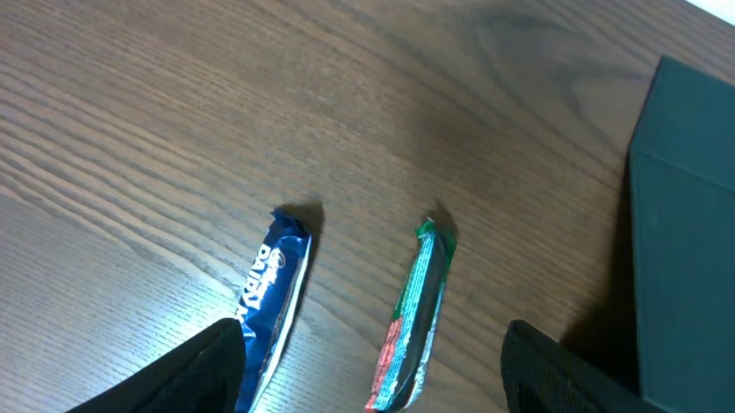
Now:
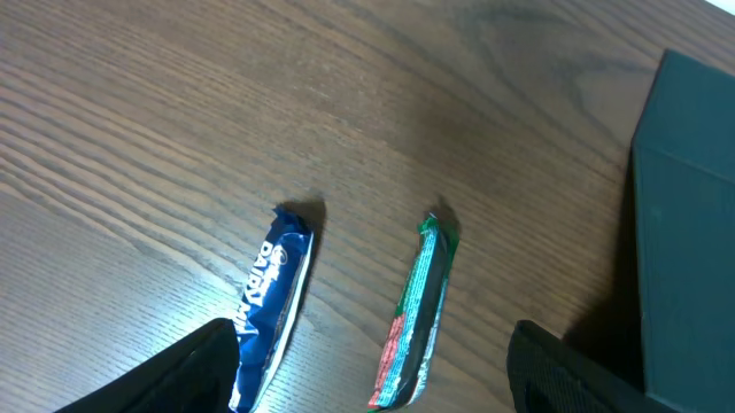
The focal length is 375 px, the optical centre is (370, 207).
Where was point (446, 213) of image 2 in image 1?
[443, 218]
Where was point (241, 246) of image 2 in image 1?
[239, 248]
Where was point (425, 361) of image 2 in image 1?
[422, 365]
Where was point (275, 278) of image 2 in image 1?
[272, 281]
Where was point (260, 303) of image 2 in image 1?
[257, 306]
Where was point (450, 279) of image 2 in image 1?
[448, 283]
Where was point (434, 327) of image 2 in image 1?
[431, 331]
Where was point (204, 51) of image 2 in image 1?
[204, 54]
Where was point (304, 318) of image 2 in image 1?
[302, 321]
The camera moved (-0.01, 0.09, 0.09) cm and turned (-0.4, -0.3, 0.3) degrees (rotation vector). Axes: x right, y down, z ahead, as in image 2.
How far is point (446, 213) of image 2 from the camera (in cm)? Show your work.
Same point in image 1: (443, 218)
Lens distortion: small
Corrected for the turn = (443, 218) rotated by (0.4, 0.3, -0.3) degrees = (445, 215)
Shift in y = 215 - 213 = 2 px, too small to triangulate
Depth ≈ 27.3 cm
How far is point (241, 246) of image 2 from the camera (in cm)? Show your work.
Same point in image 1: (239, 248)
Lens distortion: small
Corrected for the turn = (239, 248) rotated by (0.4, 0.3, -0.3) degrees = (242, 246)
Shift in x = 242 - 241 = 1 px, too small to triangulate
Depth ≈ 26.4 cm
